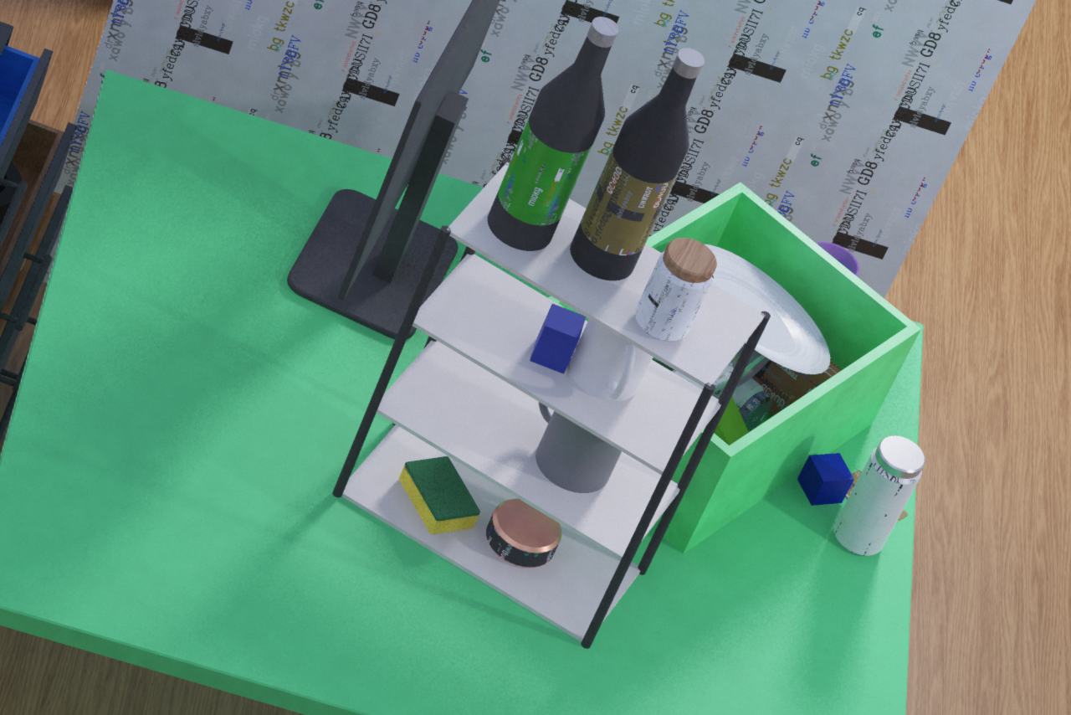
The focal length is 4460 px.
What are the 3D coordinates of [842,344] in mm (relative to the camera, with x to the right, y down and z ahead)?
(383, -16, 5557)

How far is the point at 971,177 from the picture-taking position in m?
7.060

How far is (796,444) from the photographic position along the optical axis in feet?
17.684

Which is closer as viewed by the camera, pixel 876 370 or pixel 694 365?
pixel 694 365

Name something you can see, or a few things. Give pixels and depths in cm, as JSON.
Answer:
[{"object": "bottle", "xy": [637, 177], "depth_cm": 484.7}, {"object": "sponge", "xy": [439, 495], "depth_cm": 520.7}]

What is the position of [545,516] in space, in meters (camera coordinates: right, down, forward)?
(0.011, 0.186, 5.230)

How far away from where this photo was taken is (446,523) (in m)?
5.193

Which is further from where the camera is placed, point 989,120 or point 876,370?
point 989,120

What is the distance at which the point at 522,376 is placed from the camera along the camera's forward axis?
5.010m

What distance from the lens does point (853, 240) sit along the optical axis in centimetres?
603.3

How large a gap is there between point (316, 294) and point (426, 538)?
0.396 m

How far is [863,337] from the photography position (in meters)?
5.532

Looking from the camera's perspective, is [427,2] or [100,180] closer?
[100,180]

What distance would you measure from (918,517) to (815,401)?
3.776ft

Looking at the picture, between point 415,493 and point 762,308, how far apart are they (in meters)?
0.543

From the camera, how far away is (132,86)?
5609 mm

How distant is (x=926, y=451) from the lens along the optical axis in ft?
21.508

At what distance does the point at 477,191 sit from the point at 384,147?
0.360 meters
